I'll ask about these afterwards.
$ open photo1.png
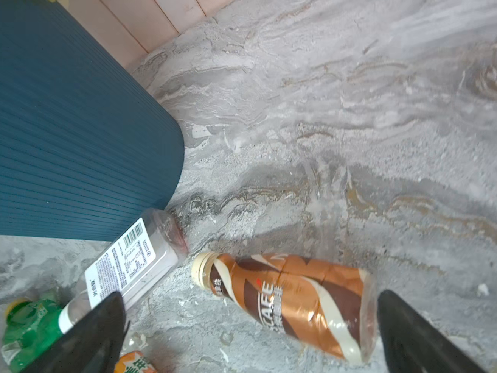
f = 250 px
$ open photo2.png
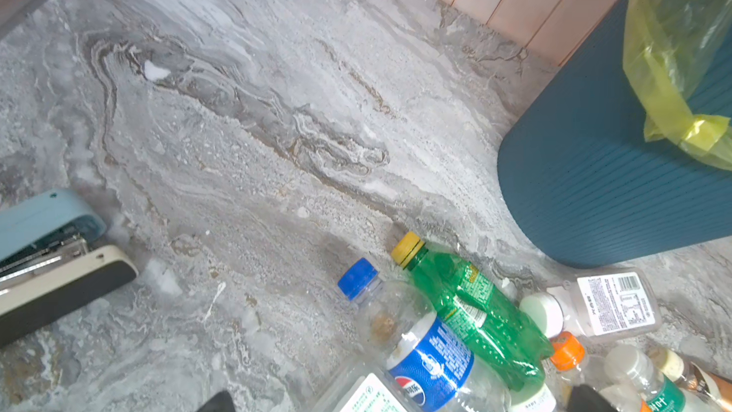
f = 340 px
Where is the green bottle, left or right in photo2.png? Right
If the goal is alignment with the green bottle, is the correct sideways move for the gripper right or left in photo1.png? Left
